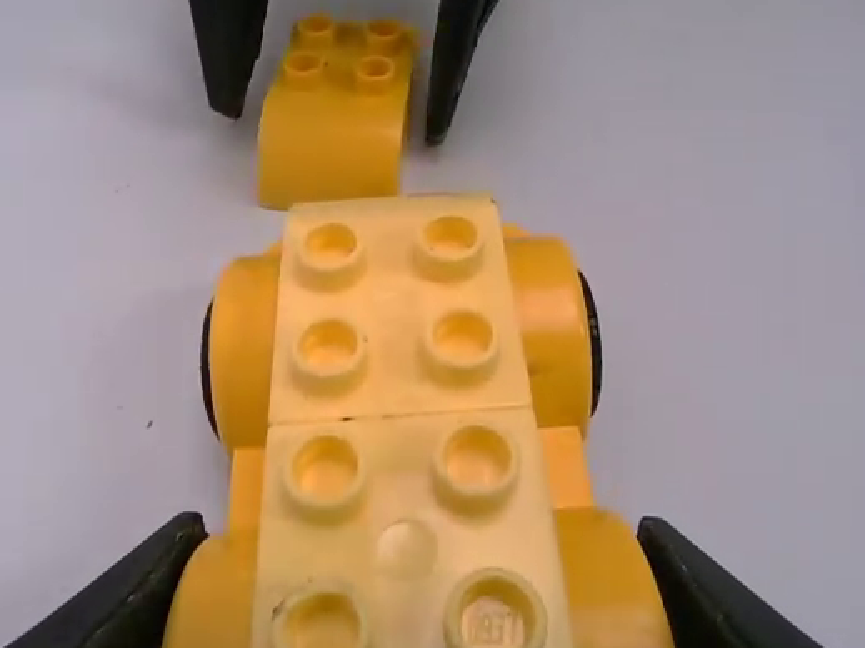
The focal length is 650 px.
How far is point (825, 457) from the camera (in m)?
0.120
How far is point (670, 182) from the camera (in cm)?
16.3
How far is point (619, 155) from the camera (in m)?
0.168
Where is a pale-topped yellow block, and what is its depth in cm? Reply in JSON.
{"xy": [409, 595], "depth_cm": 6.8}
